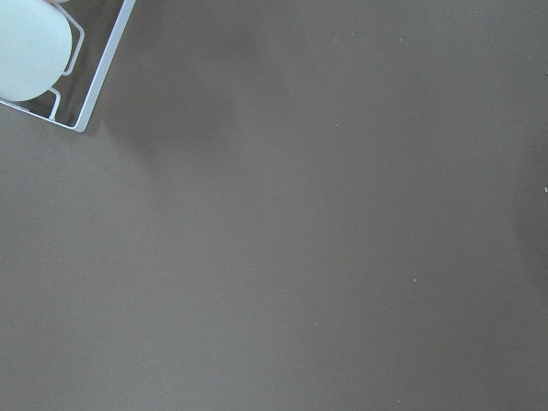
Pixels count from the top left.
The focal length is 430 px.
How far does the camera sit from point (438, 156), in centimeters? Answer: 35.7 cm
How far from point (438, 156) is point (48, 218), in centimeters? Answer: 34.6 cm
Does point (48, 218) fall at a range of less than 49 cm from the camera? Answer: yes
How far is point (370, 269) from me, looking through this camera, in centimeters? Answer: 35.9 cm
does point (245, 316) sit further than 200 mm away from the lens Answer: yes
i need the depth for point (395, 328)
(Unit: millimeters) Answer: 355 mm
